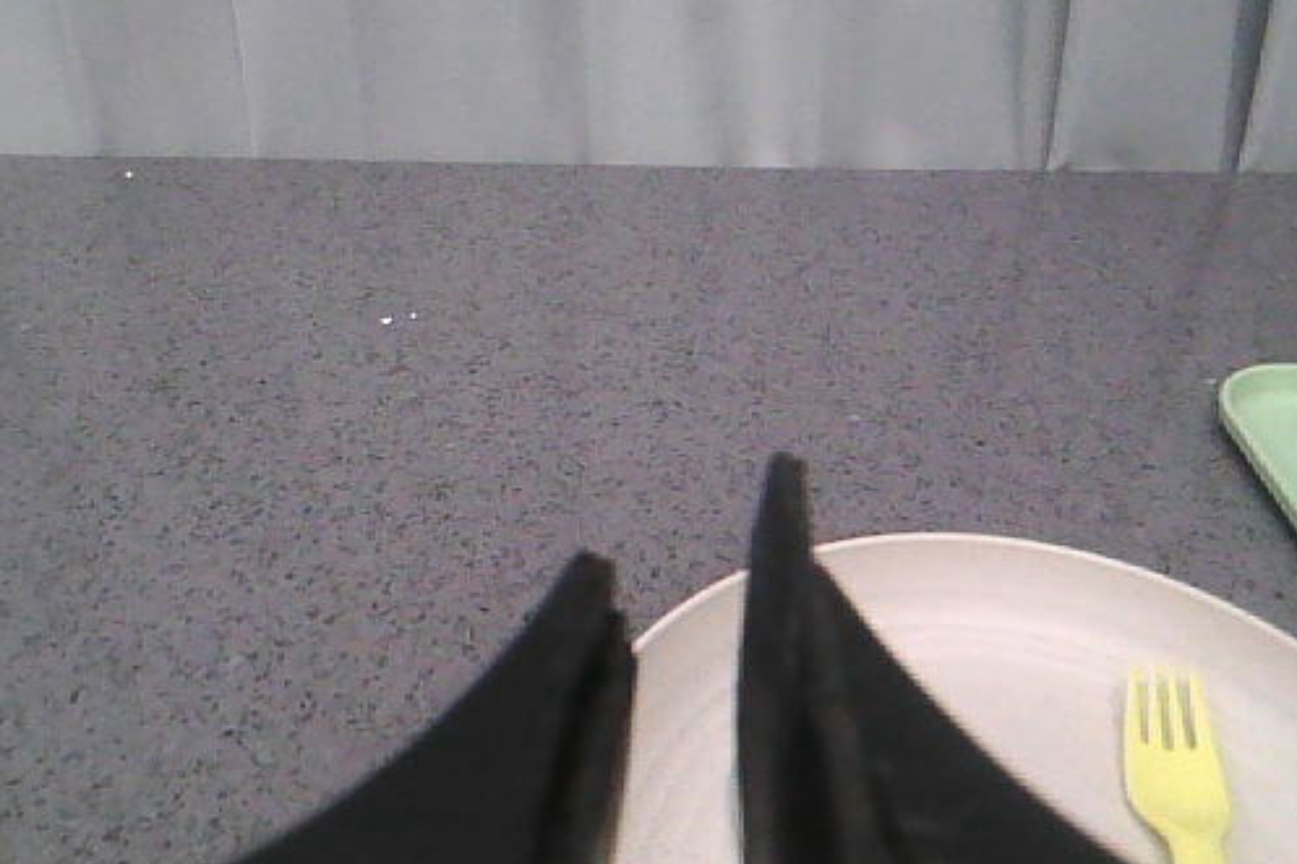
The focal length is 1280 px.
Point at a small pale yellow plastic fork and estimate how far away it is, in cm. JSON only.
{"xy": [1170, 753], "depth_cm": 34.5}
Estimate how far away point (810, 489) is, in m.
0.459
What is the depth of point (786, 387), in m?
0.518
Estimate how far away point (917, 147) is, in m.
0.723
